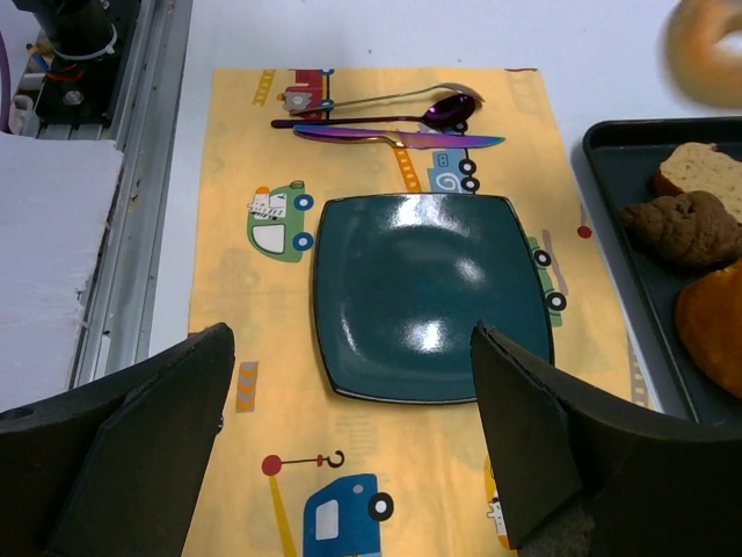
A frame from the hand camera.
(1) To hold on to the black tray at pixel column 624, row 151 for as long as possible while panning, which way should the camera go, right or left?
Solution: right
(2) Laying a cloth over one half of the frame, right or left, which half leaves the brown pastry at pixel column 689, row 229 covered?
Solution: right
